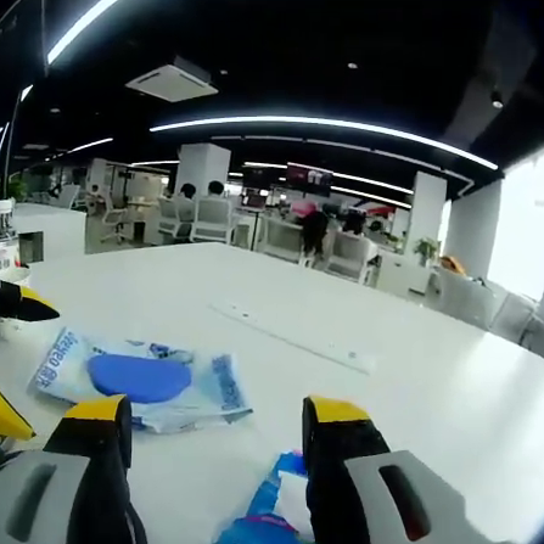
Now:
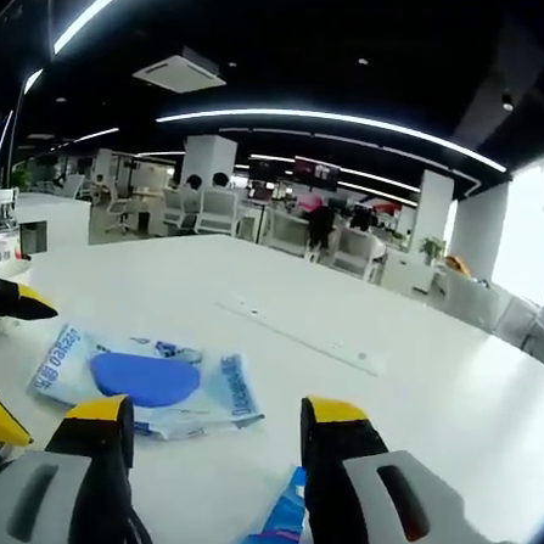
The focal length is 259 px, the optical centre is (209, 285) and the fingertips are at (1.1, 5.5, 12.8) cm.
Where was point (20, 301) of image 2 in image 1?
[21, 302]
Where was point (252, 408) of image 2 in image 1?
[240, 403]
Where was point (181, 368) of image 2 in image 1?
[174, 368]
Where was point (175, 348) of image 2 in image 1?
[168, 350]
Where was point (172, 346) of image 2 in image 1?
[165, 347]
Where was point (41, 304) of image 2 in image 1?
[43, 305]
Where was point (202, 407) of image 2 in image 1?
[193, 402]
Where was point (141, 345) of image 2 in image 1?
[136, 346]
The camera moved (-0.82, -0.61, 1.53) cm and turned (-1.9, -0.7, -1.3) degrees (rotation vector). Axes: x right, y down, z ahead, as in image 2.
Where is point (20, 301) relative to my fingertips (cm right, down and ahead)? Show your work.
Same point in image 1: (21, 302)
Lens distortion: too large to triangulate
Depth by eye ≈ 18.4 cm
Right of the camera ≈ -16.9 cm
Down from the camera ≈ 1.4 cm
From the fingertips = (right, down, depth) - fingertips = (-16.9, 1.4, 18.4) - (1.1, 5.5, 12.8) = (-18.0, -4.1, 5.6) cm
Between the fingers? no
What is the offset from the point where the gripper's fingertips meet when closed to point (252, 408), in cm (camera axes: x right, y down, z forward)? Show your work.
Same point in image 1: (240, 403)
Lens distortion: too large to triangulate
Depth by eye ≈ 20.5 cm
Right of the camera ≈ 3.7 cm
Down from the camera ≈ 10.7 cm
From the fingertips = (right, down, depth) - fingertips = (3.7, 10.7, 20.5) - (1.1, 5.5, 12.8) = (2.6, 5.2, 7.7) cm
Between the fingers? no
